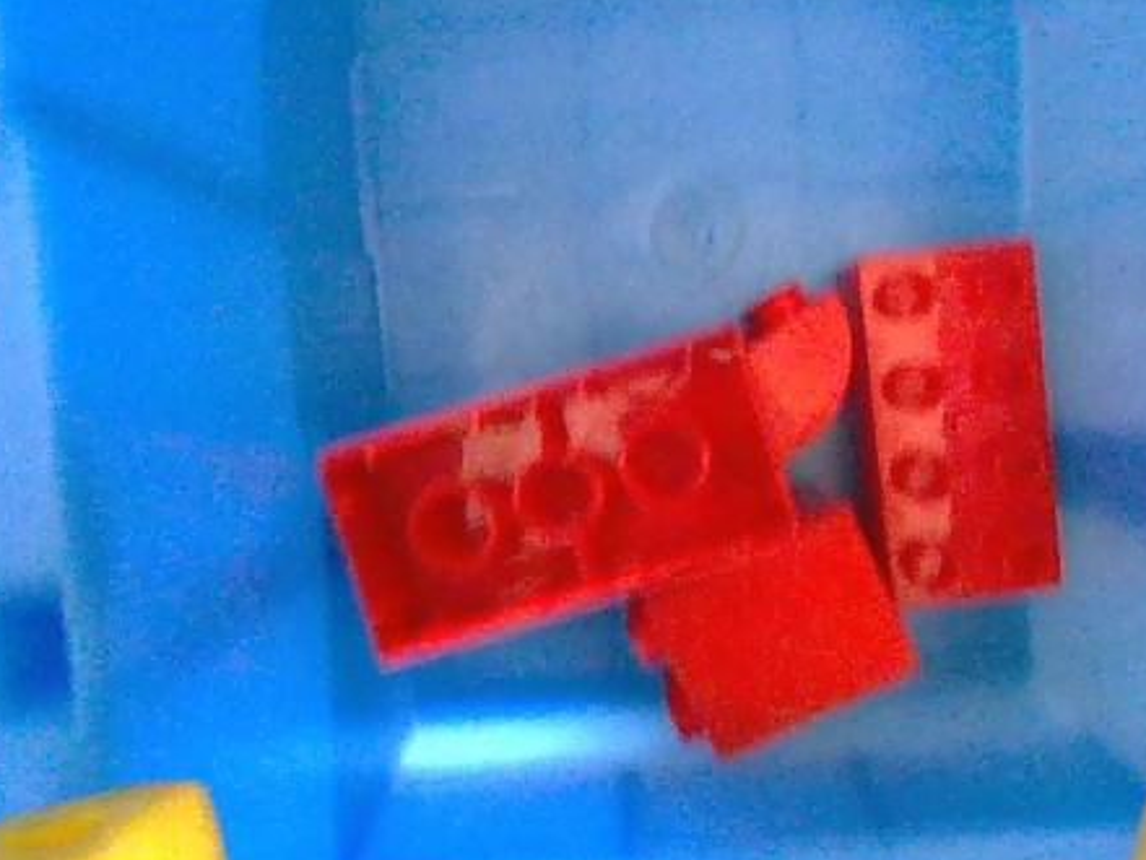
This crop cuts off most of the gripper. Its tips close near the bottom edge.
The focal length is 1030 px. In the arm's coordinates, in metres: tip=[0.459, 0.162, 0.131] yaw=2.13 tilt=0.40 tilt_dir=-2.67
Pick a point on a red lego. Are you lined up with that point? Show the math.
Red lego: at (949, 383)
Going straight down, the gripper lands at: (659, 642)
Gap right in the picture ~ 0.051 m
Gap up in the picture ~ 0.044 m
Picture right, in the arm's axes = (cos(yaw), sin(yaw)) = (cos(2.13), sin(2.13)) = (-0.531, 0.848)
Picture up, in the arm's axes = (-sin(yaw), cos(yaw)) = (-0.848, -0.531)
Move = gap right * picture right + gap up * picture up = 0.051 * (-0.531, 0.848) + 0.044 * (-0.848, -0.531) = (-0.064, 0.020) m
Goal = tip + move = (0.459, 0.162) + (-0.064, 0.020) = (0.395, 0.182) m
Length of the move = sqrt((-0.064)**2 + 0.020**2) = 0.067 m
Lined up (within 0.02 m)? 0.067 >= 0.02, so no
